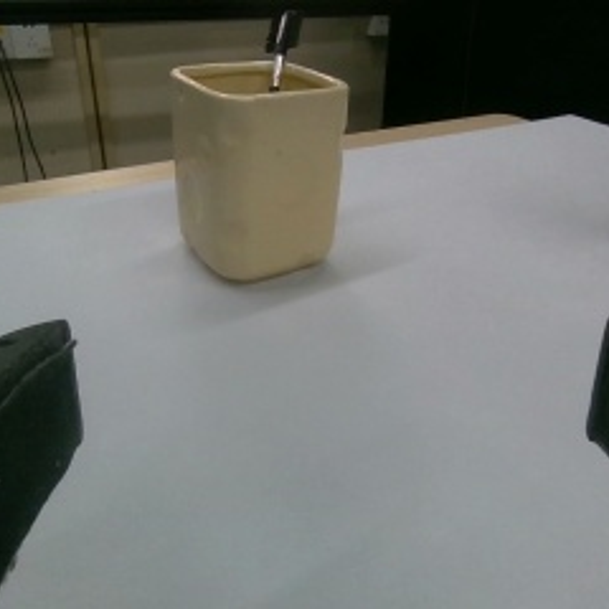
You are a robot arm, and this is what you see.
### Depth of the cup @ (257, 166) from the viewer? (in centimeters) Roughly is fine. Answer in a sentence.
I'd estimate 28 cm.

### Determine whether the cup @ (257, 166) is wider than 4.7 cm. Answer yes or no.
yes

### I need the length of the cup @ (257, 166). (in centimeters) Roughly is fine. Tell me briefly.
around 13 cm

